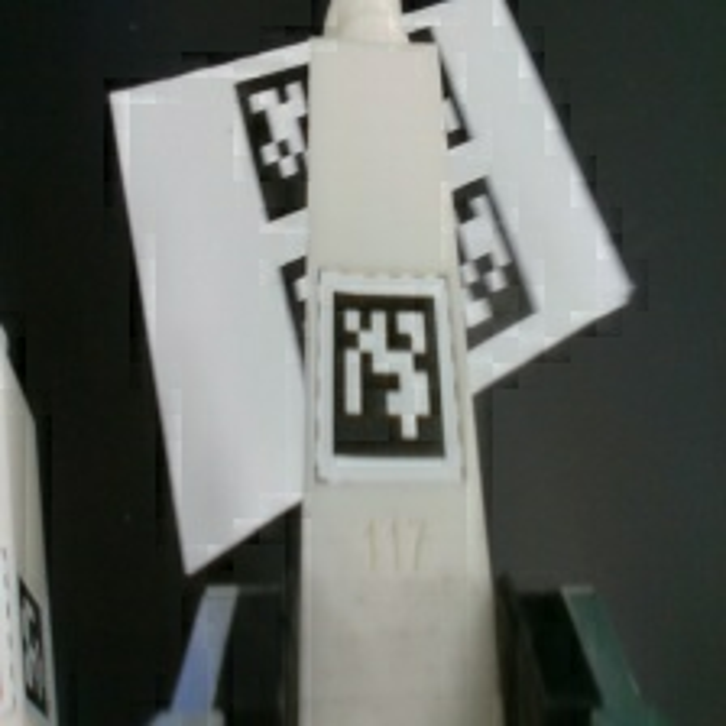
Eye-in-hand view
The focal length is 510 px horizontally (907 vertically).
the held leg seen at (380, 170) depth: 0.106 m
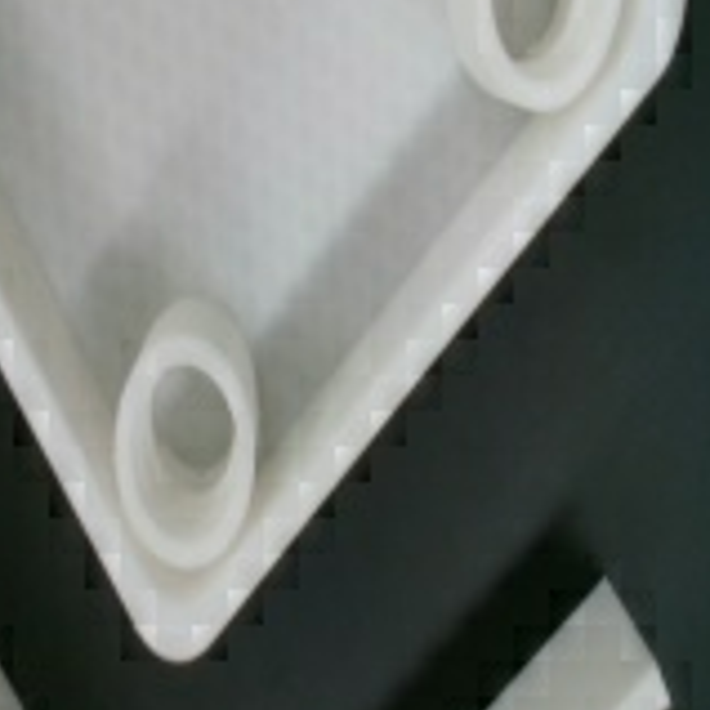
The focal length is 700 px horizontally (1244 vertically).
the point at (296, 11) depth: 0.180 m
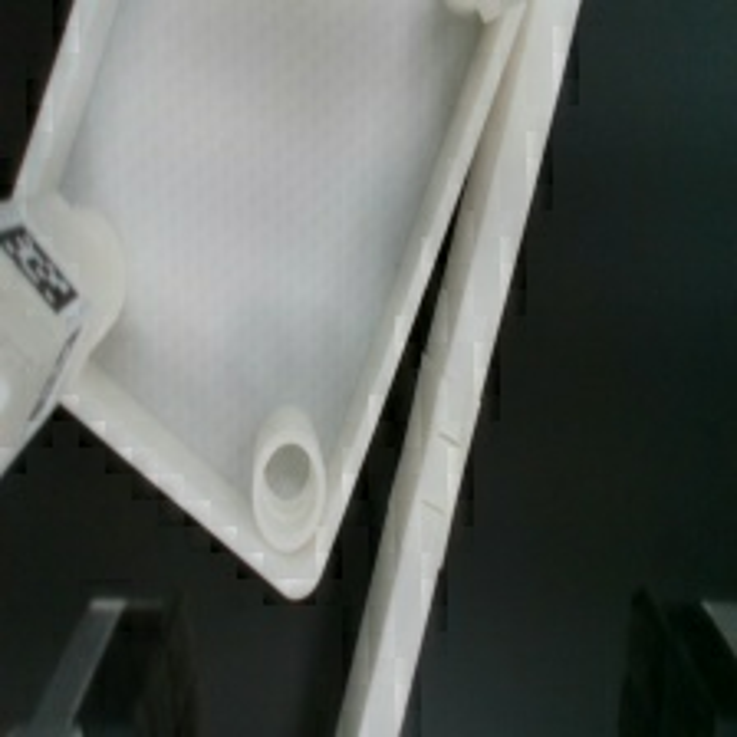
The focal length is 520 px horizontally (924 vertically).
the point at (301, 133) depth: 0.244 m
